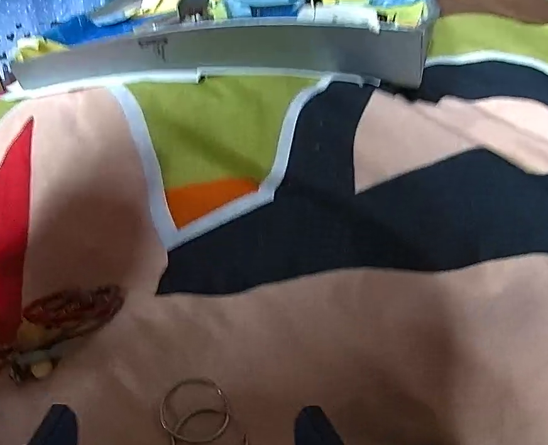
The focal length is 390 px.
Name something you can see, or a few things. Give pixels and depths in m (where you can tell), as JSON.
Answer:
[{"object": "bed", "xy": [411, 346], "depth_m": 0.141}, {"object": "bracelets", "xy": [61, 324]}]

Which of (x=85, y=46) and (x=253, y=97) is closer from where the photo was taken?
(x=253, y=97)

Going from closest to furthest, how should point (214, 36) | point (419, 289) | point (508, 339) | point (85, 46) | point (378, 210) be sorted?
point (508, 339) → point (419, 289) → point (378, 210) → point (214, 36) → point (85, 46)

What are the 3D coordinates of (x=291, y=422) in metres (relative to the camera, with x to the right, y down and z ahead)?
(0.010, 0.076, 0.136)

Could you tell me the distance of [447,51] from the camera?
0.249 meters

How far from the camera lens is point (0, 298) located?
207 millimetres

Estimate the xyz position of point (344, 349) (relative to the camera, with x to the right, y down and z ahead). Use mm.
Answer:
(30, 49, 148)

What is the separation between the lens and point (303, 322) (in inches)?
6.23

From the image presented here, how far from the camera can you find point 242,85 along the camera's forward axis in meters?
0.231

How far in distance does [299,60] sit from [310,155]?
6.5 cm

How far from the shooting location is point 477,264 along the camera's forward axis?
0.504 feet

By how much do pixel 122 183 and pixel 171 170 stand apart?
3.5 centimetres

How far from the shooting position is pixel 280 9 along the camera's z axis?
0.782ft

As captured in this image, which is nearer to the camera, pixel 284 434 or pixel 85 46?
pixel 284 434

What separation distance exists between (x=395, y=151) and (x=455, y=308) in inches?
3.02

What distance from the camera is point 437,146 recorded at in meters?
0.173

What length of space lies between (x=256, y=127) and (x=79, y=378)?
0.159 metres

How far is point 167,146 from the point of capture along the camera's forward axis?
0.217 m
